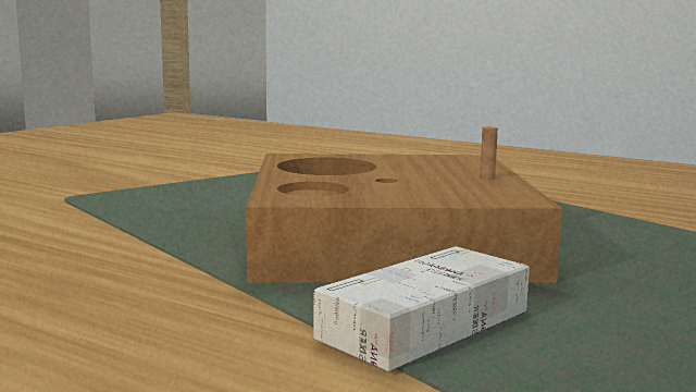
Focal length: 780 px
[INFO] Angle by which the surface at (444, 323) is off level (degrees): 90°
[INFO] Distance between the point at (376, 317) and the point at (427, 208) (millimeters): 84 millimetres
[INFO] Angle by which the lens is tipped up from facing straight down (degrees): 77°
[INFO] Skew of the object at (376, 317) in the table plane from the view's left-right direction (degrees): 44°
